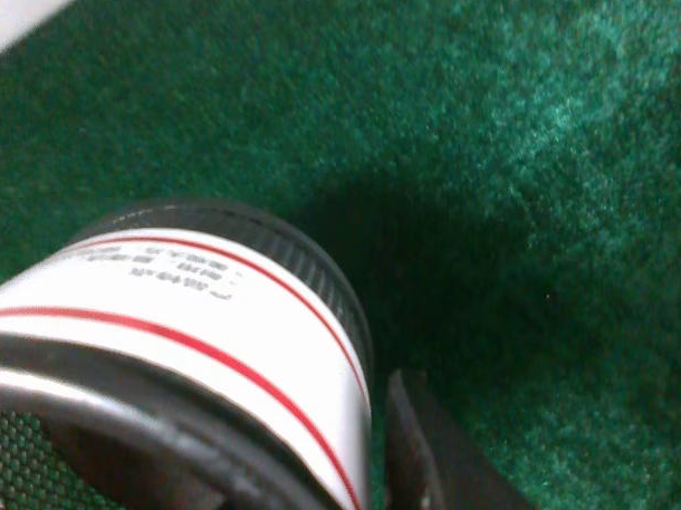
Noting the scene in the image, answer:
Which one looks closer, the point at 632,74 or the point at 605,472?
the point at 605,472

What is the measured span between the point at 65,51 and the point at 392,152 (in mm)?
130

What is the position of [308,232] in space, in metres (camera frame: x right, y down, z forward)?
(-0.012, -0.008, 0.252)

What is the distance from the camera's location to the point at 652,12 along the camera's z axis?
0.880 feet

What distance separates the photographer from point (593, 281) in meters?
0.25

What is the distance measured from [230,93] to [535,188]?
0.12 m

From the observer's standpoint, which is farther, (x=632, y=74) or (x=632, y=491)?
(x=632, y=74)

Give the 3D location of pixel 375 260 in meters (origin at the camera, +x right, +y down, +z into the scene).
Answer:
(0.013, 0.002, 0.252)

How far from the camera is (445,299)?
251mm

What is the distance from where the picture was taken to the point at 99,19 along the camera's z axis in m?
0.26

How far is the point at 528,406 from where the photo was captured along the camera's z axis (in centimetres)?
24.7

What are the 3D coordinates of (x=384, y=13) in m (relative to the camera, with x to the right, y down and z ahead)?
(0.017, -0.094, 0.266)

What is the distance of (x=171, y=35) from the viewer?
0.859ft

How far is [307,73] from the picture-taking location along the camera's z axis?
0.858 feet

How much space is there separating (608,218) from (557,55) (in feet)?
0.22

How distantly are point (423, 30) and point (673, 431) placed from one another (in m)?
0.18

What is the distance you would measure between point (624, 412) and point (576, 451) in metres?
0.02

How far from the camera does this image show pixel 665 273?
0.26m

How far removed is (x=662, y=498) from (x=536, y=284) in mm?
88

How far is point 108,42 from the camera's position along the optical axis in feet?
0.86
